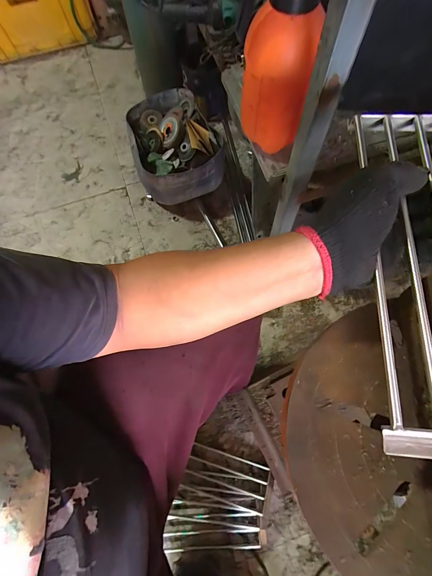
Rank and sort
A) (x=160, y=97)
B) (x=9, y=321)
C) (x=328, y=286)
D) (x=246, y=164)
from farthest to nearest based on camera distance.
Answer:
(x=246, y=164), (x=160, y=97), (x=328, y=286), (x=9, y=321)

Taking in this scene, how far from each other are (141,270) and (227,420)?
2.076 ft

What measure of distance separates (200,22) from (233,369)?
2.900 ft

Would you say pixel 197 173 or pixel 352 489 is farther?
pixel 197 173

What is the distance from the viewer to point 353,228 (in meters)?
0.243

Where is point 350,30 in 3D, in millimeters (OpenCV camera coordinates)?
(152, -290, 329)

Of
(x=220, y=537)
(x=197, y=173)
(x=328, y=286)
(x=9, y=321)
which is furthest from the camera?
(x=197, y=173)

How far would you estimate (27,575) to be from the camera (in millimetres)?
210

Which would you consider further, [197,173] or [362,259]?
[197,173]

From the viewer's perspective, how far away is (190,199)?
1024 mm

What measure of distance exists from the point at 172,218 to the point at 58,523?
35.39 inches

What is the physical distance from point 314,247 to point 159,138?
889 millimetres

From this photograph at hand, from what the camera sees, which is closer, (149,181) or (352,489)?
(352,489)

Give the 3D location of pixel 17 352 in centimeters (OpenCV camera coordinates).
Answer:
(-17.1, 5.6, 25.2)

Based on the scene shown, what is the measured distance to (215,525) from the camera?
712mm

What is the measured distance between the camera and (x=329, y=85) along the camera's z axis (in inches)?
15.24

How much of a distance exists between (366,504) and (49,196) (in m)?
1.243

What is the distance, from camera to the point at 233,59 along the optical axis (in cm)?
72.2

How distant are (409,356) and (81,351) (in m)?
0.353

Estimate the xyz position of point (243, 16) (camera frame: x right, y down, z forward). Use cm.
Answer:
(4.3, -42.1, 45.2)

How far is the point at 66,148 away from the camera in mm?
1181

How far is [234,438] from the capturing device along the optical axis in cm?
80.3

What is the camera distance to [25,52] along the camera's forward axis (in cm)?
141.3
